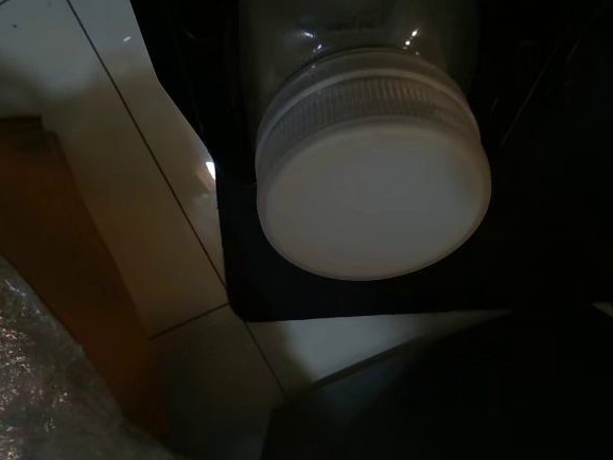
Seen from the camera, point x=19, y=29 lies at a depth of 0.64 m.
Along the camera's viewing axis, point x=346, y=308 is 0.69 m out.
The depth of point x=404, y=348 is 0.70 m.
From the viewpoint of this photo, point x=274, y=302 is 0.70 m away.
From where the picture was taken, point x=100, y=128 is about 0.66 m away.
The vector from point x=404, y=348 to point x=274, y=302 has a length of 0.23 m.
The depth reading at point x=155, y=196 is 0.67 m.
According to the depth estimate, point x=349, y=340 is 0.71 m from the camera.
